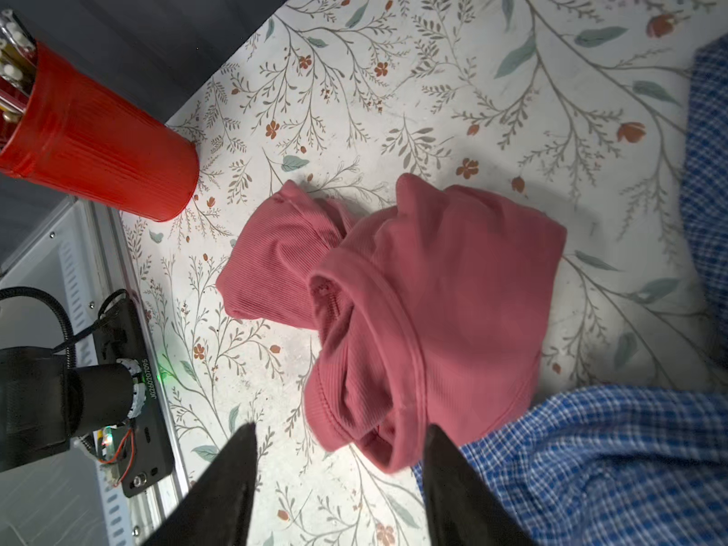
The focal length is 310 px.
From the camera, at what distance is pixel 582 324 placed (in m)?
0.22

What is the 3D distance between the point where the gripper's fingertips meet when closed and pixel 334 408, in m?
0.07

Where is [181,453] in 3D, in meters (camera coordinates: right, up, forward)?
(-0.192, -0.176, 0.309)

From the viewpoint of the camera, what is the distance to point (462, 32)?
27.0 centimetres

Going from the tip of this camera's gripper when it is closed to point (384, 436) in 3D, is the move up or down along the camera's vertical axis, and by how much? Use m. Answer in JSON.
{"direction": "down", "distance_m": 0.039}

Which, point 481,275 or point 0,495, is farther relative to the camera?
point 0,495

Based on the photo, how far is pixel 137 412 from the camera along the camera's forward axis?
31.7cm

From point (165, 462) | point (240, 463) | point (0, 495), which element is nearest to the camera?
point (240, 463)

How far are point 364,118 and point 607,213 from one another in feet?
0.67

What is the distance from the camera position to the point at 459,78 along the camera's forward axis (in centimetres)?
26.7

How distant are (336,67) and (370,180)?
12.5 centimetres

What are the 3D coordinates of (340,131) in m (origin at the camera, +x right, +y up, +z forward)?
(-0.025, 0.130, 0.297)

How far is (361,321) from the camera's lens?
6.21 inches

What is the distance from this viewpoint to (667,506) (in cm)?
14.5

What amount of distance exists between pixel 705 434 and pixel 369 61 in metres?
0.33

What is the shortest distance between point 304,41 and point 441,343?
0.33 metres

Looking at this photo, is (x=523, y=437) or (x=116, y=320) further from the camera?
(x=116, y=320)

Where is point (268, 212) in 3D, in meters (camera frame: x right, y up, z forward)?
(-0.088, 0.052, 0.272)

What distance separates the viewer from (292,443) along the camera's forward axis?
0.896 feet

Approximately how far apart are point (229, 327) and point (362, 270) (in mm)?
214

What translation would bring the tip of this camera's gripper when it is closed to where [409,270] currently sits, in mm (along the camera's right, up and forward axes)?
(30, 50, 62)

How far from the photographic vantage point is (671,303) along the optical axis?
208 mm

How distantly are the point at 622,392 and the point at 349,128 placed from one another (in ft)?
0.89

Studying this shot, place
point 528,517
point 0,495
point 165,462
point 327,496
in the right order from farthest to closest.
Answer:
point 0,495 → point 165,462 → point 327,496 → point 528,517

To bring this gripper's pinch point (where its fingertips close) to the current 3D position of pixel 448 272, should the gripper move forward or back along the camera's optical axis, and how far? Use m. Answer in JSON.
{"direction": "forward", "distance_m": 0.064}

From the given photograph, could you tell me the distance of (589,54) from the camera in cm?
23.8

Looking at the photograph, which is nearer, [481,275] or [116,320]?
[481,275]
